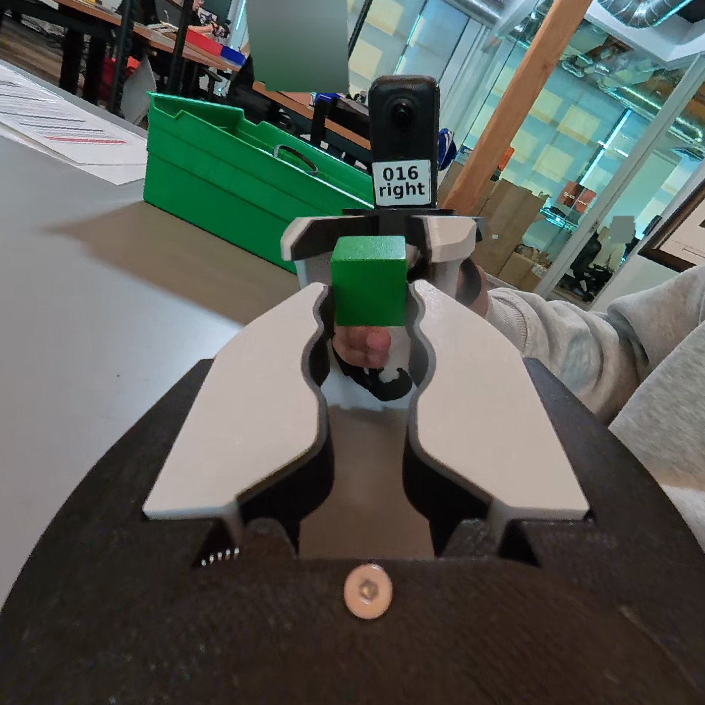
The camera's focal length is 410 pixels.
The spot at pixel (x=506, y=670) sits 46 millimeters from the camera.
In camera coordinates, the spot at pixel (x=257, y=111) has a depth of 2655 millimeters.
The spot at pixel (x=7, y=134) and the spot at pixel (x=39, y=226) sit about 196 millimeters from each other.
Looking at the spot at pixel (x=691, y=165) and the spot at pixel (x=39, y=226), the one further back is the spot at pixel (x=691, y=165).
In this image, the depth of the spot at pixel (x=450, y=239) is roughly 149 millimeters.
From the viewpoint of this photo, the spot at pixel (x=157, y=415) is 83 millimeters away.
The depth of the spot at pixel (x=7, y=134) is 405 millimeters.
